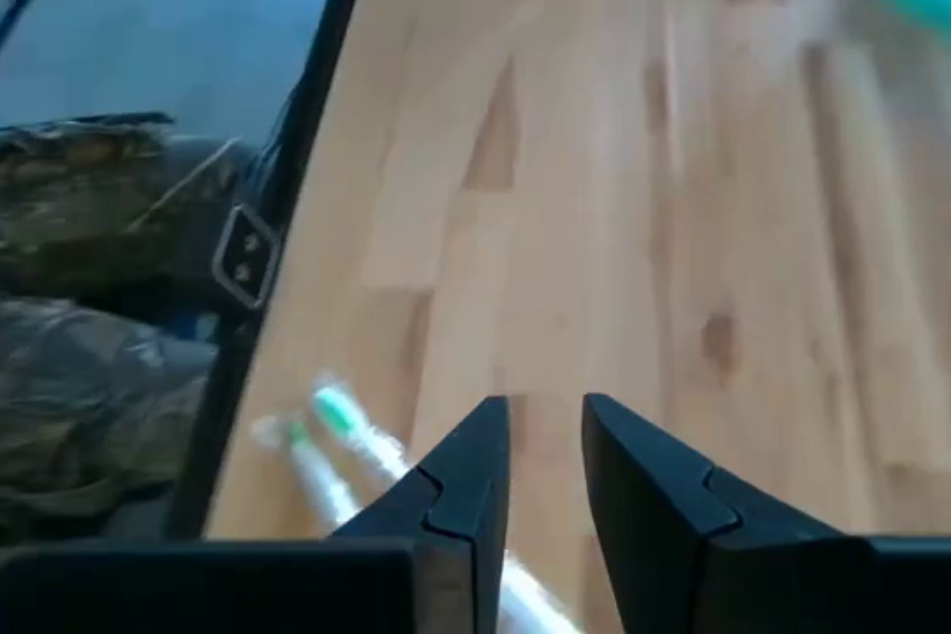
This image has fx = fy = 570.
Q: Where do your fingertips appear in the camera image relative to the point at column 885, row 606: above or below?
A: Above
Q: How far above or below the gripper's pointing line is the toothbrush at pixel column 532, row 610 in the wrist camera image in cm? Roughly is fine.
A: Down 16 centimetres
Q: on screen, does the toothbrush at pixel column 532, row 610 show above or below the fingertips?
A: Below
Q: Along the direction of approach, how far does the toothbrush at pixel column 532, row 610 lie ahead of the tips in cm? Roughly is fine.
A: 10 centimetres
